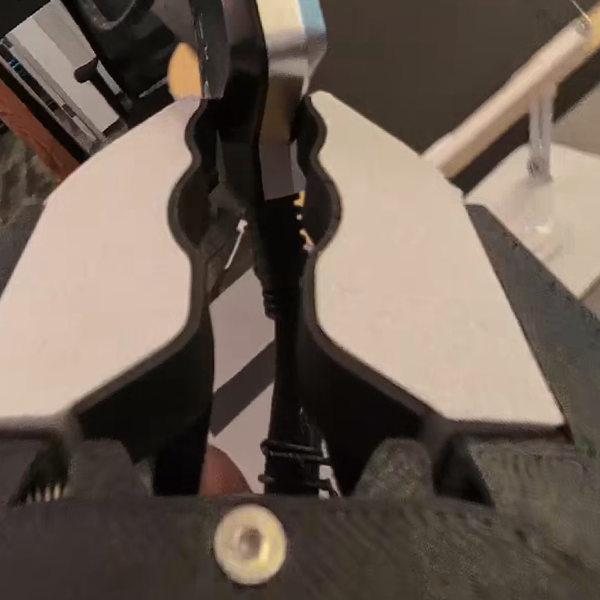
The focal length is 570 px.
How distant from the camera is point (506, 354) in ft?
0.249

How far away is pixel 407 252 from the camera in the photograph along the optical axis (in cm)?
8.7

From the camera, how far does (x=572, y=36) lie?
1.341 ft

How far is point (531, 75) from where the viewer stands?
40.9 centimetres

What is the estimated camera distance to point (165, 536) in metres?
0.056

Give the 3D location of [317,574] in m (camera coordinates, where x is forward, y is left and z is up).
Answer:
(0.055, -0.001, -0.021)

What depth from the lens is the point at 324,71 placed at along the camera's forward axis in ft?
1.434

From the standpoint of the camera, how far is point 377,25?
17.21 inches

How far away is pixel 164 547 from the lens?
55mm

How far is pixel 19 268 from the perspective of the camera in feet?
0.262
